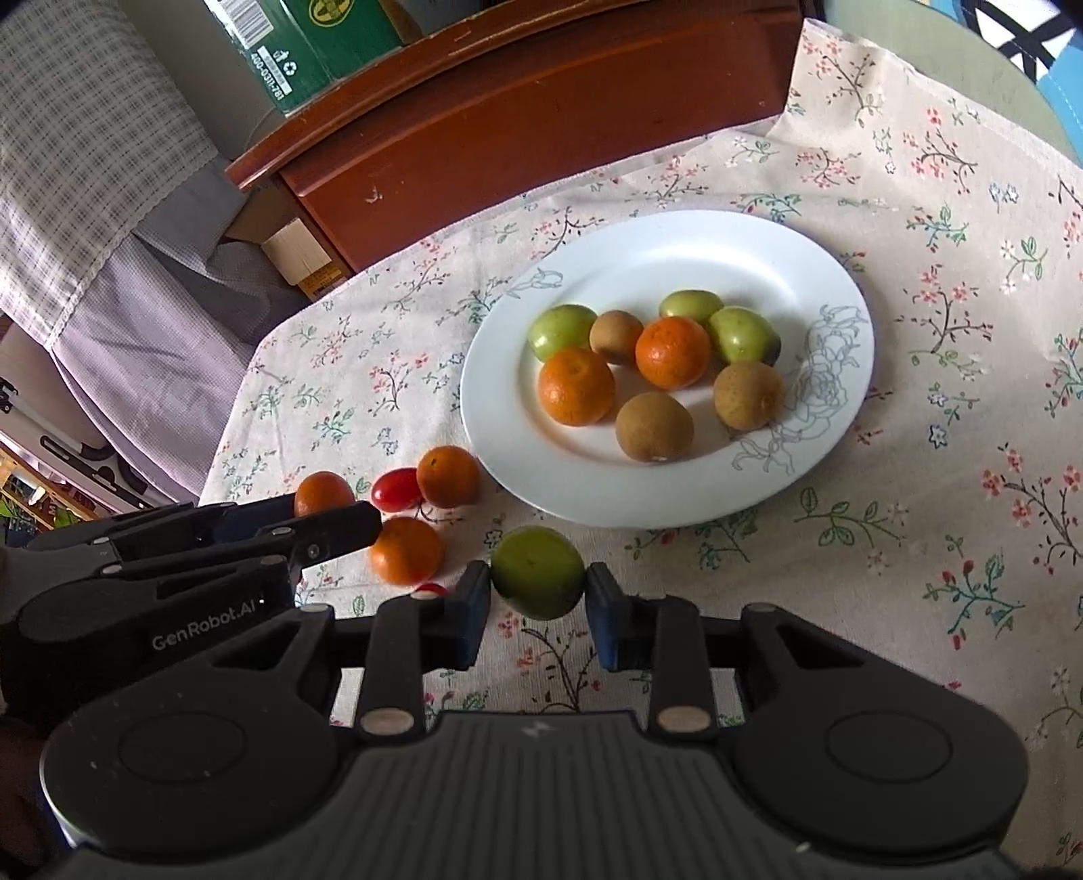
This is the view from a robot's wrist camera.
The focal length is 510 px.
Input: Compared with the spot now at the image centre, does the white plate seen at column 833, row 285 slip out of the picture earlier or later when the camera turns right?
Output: Later
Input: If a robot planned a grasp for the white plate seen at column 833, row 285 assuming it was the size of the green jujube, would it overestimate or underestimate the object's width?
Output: Underestimate
